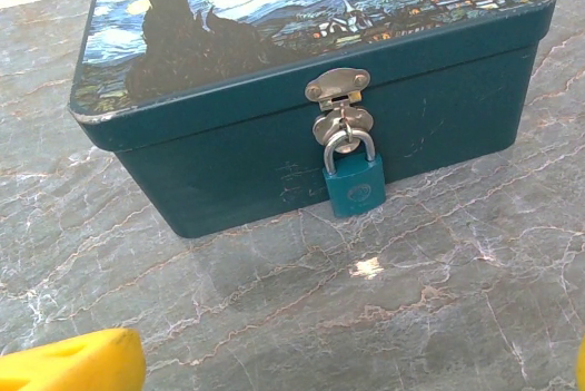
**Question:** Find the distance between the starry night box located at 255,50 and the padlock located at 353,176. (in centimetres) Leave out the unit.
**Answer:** 6

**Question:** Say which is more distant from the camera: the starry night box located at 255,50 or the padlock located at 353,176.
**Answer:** padlock

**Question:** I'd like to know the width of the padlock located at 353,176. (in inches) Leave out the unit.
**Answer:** 1

